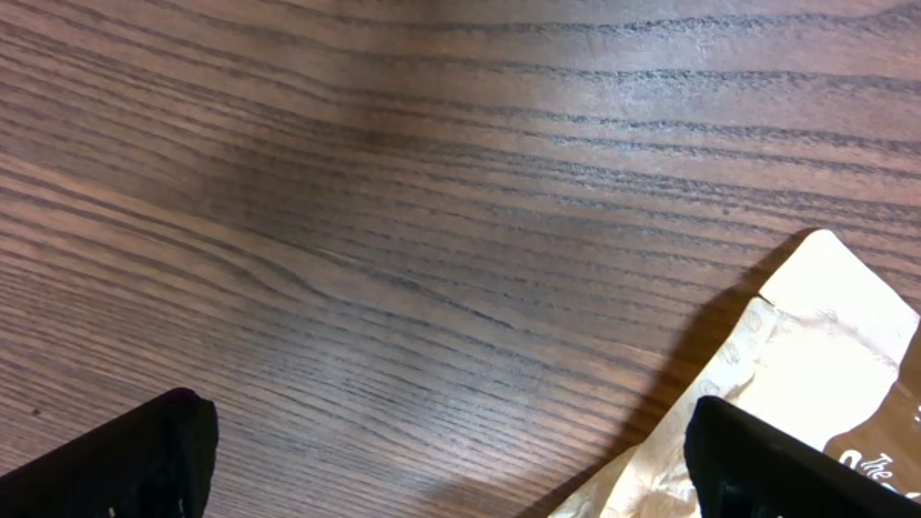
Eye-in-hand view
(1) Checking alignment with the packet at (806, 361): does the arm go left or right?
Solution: right
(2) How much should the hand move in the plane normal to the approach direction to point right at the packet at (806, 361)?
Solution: Shift 11.5 centimetres right and 3.0 centimetres down.
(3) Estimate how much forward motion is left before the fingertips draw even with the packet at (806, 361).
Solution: 5.3 centimetres or so.
